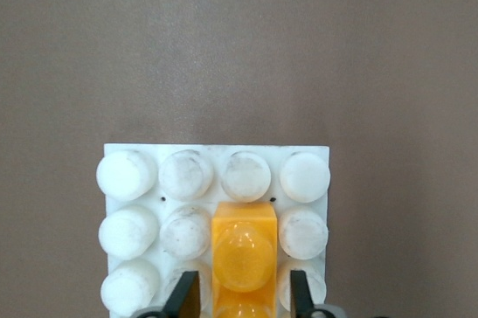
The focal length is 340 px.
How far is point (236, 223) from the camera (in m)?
0.154
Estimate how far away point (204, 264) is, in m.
0.189
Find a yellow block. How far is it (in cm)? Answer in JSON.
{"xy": [242, 285], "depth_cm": 14.7}
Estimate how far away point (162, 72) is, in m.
0.193
